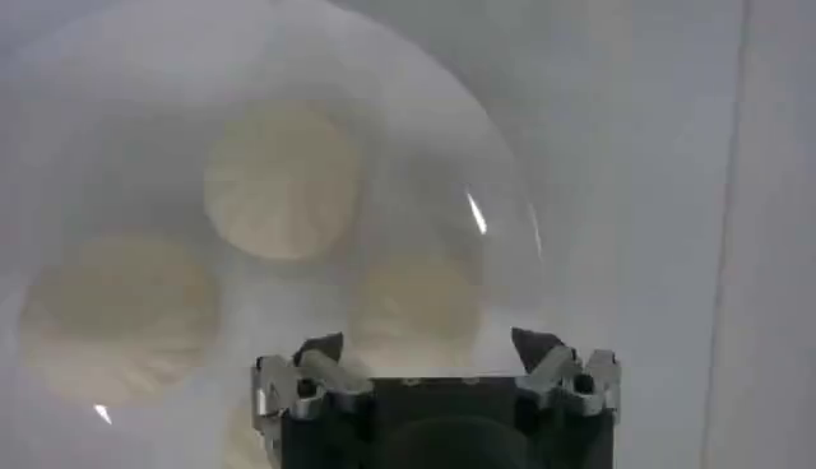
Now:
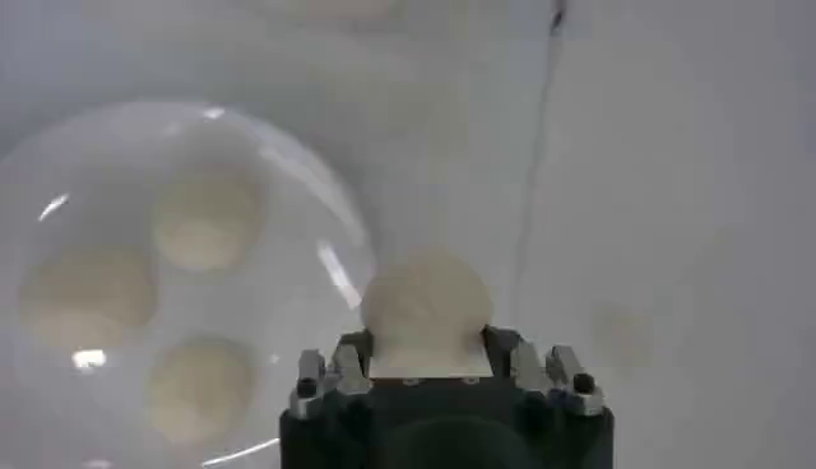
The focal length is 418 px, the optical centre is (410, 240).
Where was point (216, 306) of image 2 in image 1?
[312, 314]
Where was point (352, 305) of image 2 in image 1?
[509, 296]
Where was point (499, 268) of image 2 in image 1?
[704, 225]
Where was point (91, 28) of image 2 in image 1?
out of view
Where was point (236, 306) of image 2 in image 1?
[342, 311]
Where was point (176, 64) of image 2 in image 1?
out of view
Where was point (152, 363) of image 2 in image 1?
[230, 407]
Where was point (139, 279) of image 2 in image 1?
[198, 281]
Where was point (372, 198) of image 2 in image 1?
[523, 131]
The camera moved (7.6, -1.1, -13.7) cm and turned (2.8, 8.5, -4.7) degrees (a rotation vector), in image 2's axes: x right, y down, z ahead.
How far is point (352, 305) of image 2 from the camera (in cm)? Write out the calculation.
Match in image 1: (509, 296)
Lens distortion: small
Without the rotation = (509, 296) rotated by (-2.8, -8.5, 4.7) degrees = (440, 321)
Parallax in x = 440 − 352 = 88 px
Pixels from centre = 440 − 410 = 30 px
Depth = (focal length × move right − pixels from centre × move ahead) / parallax = (418 × 7.6 − 30 × (-13.7)) / 88 = (3176.8 − (-411)) / 88 = 3587.8 / 88 = 40.8 cm
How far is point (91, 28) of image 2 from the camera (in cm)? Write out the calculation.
Match in image 1: out of view, so can't triangulate
Depth by eye ≈ 32.0 cm
